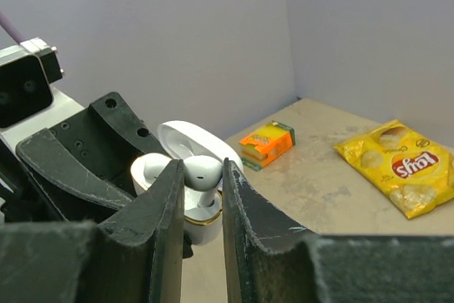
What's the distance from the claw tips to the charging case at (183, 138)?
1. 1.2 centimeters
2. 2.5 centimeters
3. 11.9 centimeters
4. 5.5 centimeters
2
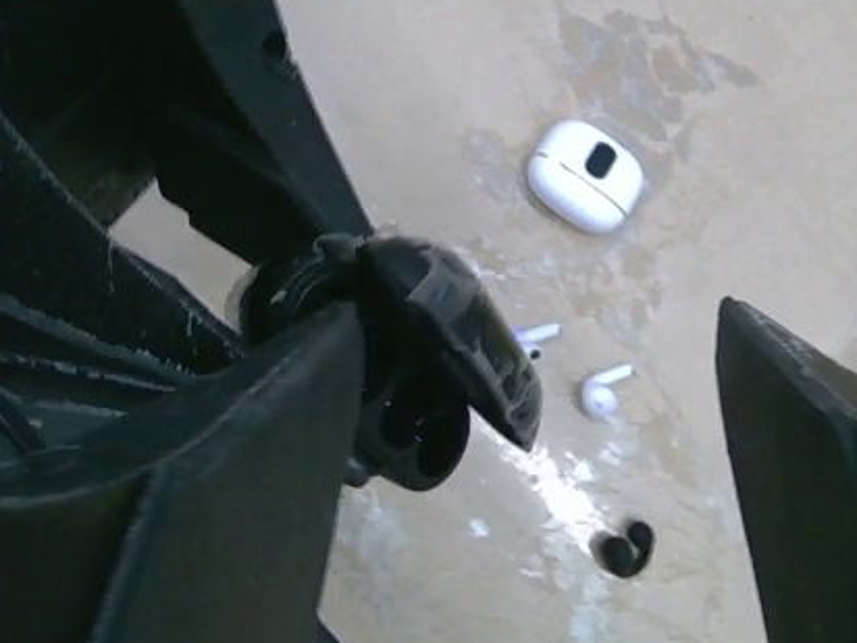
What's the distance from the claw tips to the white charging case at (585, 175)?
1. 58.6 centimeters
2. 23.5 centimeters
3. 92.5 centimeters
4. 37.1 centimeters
2
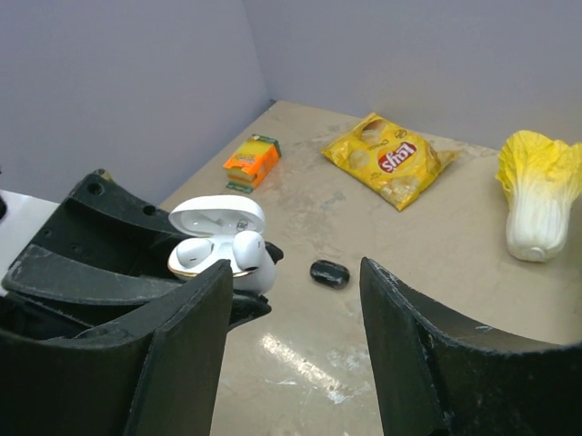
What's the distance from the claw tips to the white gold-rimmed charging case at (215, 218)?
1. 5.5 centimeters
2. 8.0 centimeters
1
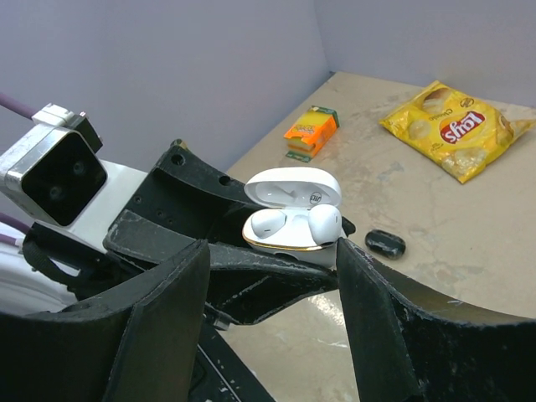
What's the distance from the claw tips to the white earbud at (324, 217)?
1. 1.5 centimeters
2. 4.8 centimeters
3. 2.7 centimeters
3
